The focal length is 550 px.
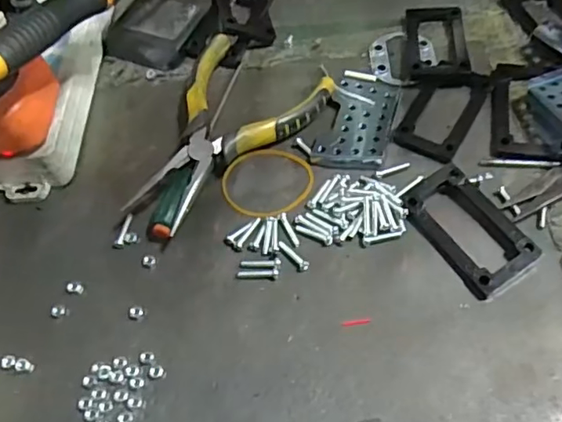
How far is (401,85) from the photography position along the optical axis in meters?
0.374

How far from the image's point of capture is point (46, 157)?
0.336 m

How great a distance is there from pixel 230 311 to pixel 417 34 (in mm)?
240

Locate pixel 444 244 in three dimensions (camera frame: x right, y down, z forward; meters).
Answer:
(0.092, 0.019, 0.304)

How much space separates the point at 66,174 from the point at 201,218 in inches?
3.75

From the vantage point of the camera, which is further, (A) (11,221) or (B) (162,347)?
(A) (11,221)

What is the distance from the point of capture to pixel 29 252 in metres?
0.335

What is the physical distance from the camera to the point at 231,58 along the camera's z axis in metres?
0.401

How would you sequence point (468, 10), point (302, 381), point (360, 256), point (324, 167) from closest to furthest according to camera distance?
point (302, 381) → point (360, 256) → point (324, 167) → point (468, 10)

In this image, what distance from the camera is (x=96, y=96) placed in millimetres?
402

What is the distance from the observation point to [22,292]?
319 millimetres

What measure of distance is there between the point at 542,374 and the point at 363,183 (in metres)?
0.142

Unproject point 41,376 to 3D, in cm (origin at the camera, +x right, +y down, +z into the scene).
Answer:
(-12.6, 8.8, 29.4)

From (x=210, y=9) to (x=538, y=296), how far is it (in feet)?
1.008

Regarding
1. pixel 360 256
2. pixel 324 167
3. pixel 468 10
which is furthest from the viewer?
pixel 468 10

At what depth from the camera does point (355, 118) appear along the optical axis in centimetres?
35.6

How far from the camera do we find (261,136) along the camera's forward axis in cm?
34.4

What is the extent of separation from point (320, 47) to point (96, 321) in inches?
9.68

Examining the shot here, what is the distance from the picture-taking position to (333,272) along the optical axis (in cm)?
30.7

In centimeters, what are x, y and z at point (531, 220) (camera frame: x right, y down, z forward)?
(14.5, 0.6, 30.9)

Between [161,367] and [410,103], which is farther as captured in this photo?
[410,103]

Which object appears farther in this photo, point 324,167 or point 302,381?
point 324,167

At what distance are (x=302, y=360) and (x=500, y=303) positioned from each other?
109 mm
